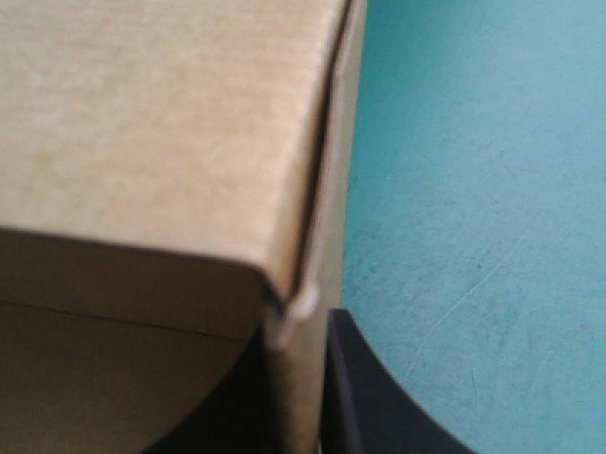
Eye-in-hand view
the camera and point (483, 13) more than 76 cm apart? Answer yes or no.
no
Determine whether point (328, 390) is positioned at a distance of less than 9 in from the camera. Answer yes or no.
yes
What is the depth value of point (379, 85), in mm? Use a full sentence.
The camera is separated from point (379, 85) by 324 mm.
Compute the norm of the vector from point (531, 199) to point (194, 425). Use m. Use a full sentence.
In the real scene, point (531, 199) and point (194, 425) are separated by 0.247 m, point to point.
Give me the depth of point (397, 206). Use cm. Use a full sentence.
The camera sees point (397, 206) at a depth of 28.3 cm.
